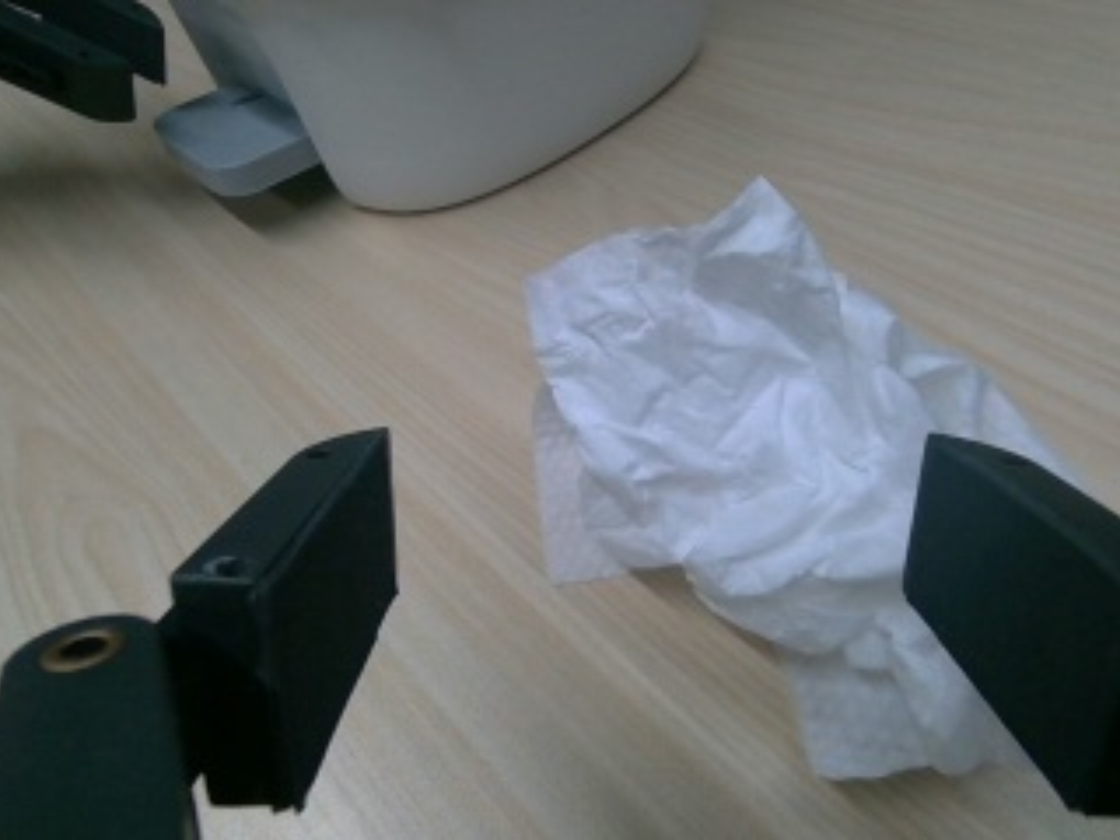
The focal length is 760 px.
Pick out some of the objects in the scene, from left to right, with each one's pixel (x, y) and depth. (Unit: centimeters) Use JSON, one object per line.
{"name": "white plastic trash bin", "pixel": [404, 103], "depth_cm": 22.6}
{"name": "crumpled white tissue", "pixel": [719, 404], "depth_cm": 14.1}

